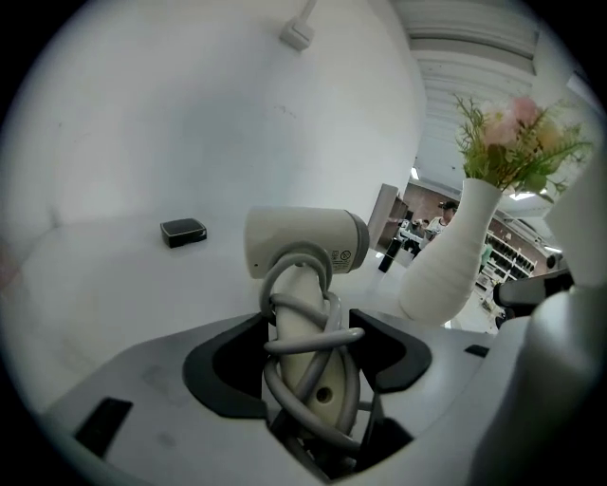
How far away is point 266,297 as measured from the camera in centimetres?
9.6

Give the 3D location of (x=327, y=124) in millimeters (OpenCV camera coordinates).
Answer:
(82, -432, 442)

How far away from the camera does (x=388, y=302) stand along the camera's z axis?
0.183m

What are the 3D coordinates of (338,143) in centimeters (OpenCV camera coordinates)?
(13.6, -40.6, 52.2)

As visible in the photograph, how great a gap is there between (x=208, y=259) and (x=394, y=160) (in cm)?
138.5

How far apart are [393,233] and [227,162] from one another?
1.693 meters

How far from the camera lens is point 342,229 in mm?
129

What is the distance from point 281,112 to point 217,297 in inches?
18.37

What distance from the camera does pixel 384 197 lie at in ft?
3.318

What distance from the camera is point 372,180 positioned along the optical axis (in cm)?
86.4

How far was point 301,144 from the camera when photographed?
1.371ft

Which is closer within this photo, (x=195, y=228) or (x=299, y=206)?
(x=195, y=228)

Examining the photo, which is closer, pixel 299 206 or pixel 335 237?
pixel 335 237

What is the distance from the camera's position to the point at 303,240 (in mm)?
119

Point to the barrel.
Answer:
(302,226)

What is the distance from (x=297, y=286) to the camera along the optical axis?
10.3 cm

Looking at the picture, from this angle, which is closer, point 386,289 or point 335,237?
point 335,237

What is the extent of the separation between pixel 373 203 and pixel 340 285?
3.379ft
